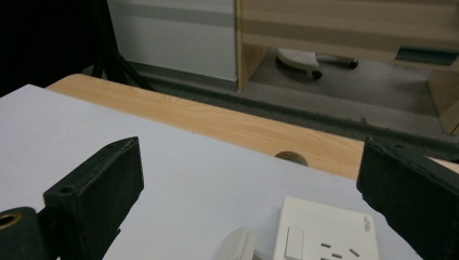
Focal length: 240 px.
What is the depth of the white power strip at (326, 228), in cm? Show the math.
True span ≈ 8.7 cm
Edges: (278, 228), (374, 228)
Span in the image = 374 − 278 = 96 px
Distance = focal length × true span / span in the image = 240 × 8.7 / 96 = 21.8 cm
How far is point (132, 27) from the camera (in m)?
1.565
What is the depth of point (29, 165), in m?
0.322
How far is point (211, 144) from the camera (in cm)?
33.8
